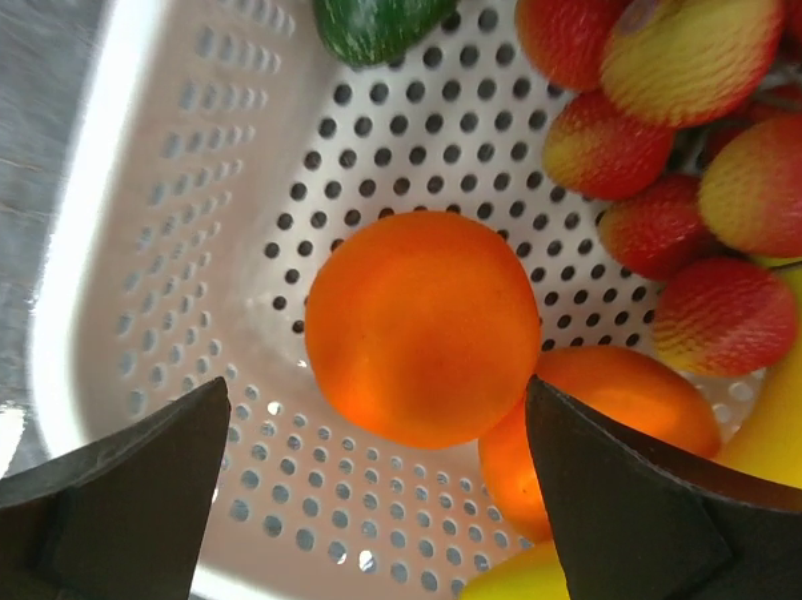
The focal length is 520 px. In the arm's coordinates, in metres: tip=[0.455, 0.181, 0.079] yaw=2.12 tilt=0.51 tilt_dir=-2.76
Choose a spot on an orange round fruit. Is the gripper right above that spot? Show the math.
Orange round fruit: at (422, 326)
Spot straight below the gripper: (375, 393)
Offset right in the image ~ 0.012 m
Offset up in the image ~ 0.022 m
Image right, in the arm's axes = (cos(yaw), sin(yaw)) = (cos(2.12), sin(2.12)) = (-0.522, 0.853)
Image up, in the arm's axes = (-sin(yaw), cos(yaw)) = (-0.853, -0.522)
Move = offset right * image right + offset up * image up = 0.012 * (-0.522, 0.853) + 0.022 * (-0.853, -0.522) = (-0.025, -0.001) m
New position = tip + move = (0.455, 0.181) + (-0.025, -0.001) = (0.430, 0.180) m
Distance to move = sqrt((-0.025)**2 + (-0.001)**2) = 0.025 m
Lined up (within 0.02 m)? 0.025 >= 0.02, so no
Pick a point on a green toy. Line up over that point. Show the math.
Green toy: at (372, 24)
Spot straight below the gripper: (375, 393)
Offset right in the image ~ 0.002 m
Offset up in the image ~ 0.096 m
Image right, in the arm's axes = (cos(yaw), sin(yaw)) = (cos(2.12), sin(2.12)) = (-0.522, 0.853)
Image up, in the arm's axes = (-sin(yaw), cos(yaw)) = (-0.853, -0.522)
Move = offset right * image right + offset up * image up = 0.002 * (-0.522, 0.853) + 0.096 * (-0.853, -0.522) = (-0.083, -0.048) m
New position = tip + move = (0.455, 0.181) + (-0.083, -0.048) = (0.372, 0.133) m
Distance to move = sqrt((-0.083)**2 + (-0.048)**2) = 0.096 m
Already lined up (within 0.02 m)? 0.096 >= 0.02, so no
